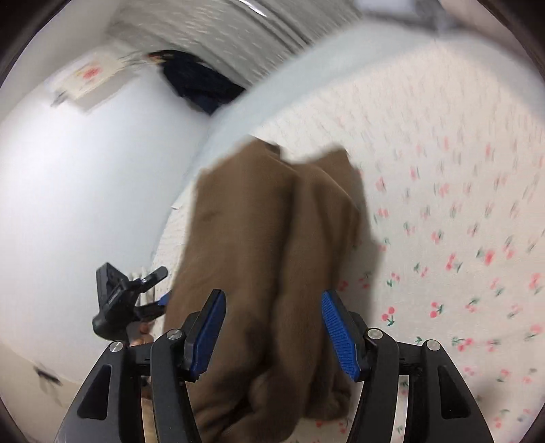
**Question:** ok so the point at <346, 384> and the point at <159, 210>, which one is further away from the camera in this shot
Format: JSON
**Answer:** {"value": "point at <159, 210>"}

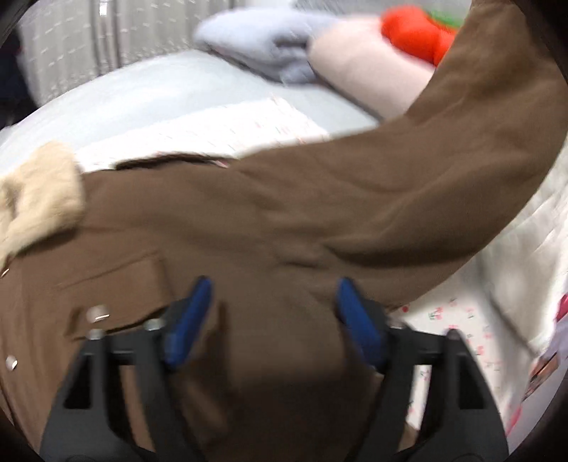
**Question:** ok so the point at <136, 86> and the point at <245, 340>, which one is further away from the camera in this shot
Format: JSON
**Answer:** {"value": "point at <136, 86>"}

